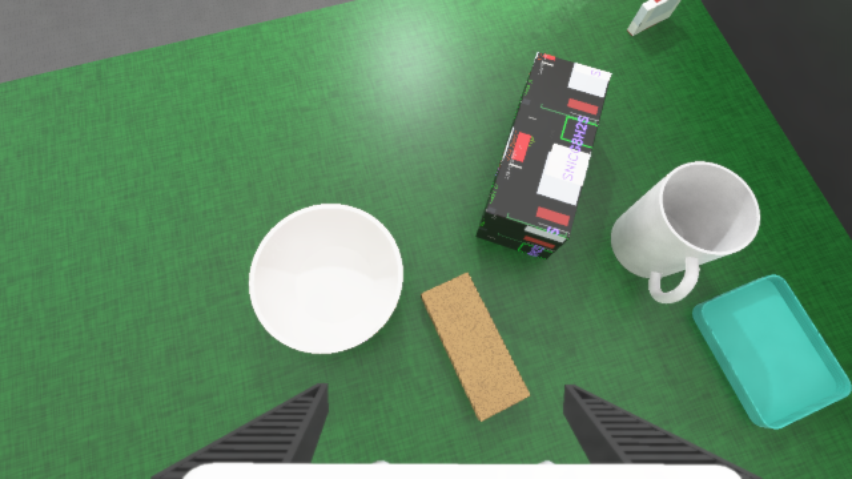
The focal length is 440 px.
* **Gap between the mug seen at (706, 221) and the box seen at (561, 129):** 6cm
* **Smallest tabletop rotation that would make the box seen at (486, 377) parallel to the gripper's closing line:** 64 degrees
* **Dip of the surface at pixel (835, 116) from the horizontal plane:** 90 degrees
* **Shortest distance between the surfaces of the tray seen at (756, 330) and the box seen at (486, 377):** 19cm
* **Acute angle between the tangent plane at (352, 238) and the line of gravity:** 48 degrees
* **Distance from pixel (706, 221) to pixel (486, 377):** 26cm
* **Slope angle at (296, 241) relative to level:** 50 degrees
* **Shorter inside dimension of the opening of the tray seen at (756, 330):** 9cm
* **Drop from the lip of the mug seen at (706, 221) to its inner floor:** 10cm
